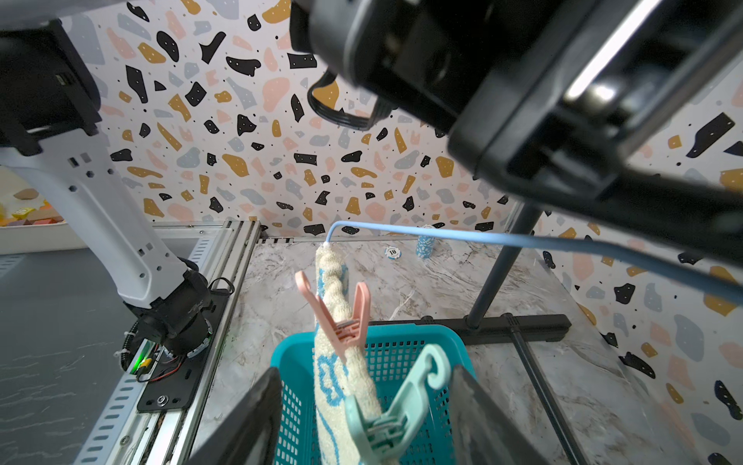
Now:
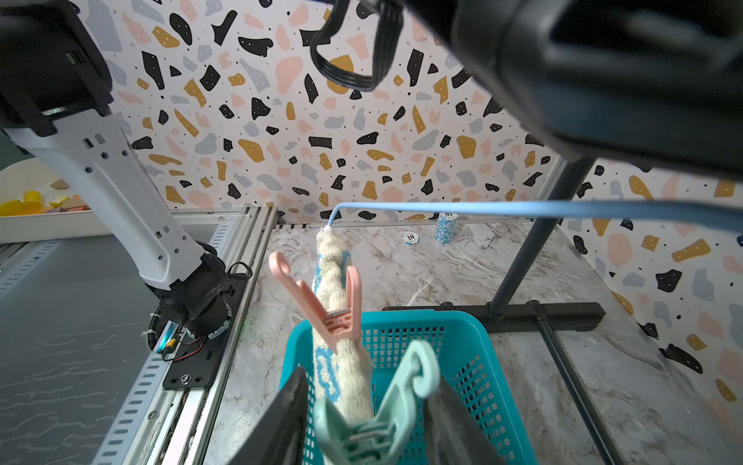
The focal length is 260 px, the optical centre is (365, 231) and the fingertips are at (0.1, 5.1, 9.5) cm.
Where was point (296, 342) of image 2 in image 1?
[280, 358]
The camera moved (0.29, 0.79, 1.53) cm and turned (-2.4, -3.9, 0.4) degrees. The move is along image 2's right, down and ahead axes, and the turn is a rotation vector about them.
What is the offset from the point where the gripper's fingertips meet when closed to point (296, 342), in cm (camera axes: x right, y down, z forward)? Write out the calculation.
Same point in image 1: (280, 358)
Lens distortion: small
Corrected for the turn = (280, 358) rotated by (2.4, 3.9, -0.4) degrees = (301, 343)
Shift in x = 301 - 296 = 5 px, too small to triangulate
Estimated depth ~ 33.5 cm
Right of the camera ~ -8.9 cm
Down from the camera ~ 13.4 cm
Offset = (right, down, depth) - fingertips = (-8.9, 13.4, 33.5) - (0.1, 5.1, 9.5) = (-9.0, 8.3, 24.0) cm
Between the fingers? no
